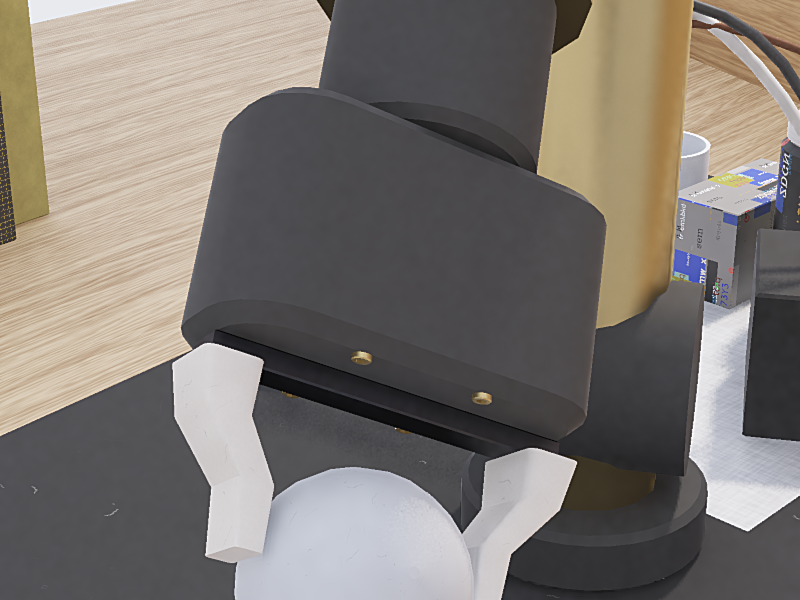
<question>What's the straight distance from pixel column 795, row 253 over to the box seen at column 724, row 230, in cm? Answer in JSON.</question>
<answer>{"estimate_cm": 14.6}</answer>
<question>camera to pixel column 9, row 528 distance pls
Measure in cm. Answer in JSON.</question>
<answer>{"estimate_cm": 88.1}</answer>
<question>In this image, which is closer: pixel column 482, row 305 or the box seen at column 724, row 230? Answer in JSON.</question>
<answer>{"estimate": "pixel column 482, row 305"}</answer>
<question>Which is the far one, pixel column 795, row 253 or pixel column 310, row 131? Answer in JSON.</question>
<answer>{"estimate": "pixel column 795, row 253"}</answer>
<question>distance from camera to pixel column 747, row 269, in cm? Answer in JSON.</question>
<answer>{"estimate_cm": 115.8}</answer>
<question>Pixel column 179, row 120 closer than pixel column 504, row 27? Answer in JSON.</question>
<answer>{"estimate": false}</answer>
<question>Based on this photo, what's the distance between pixel column 504, row 27 and pixel column 179, row 120, in cm? Answer in JSON.</question>
<answer>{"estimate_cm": 455.3}</answer>
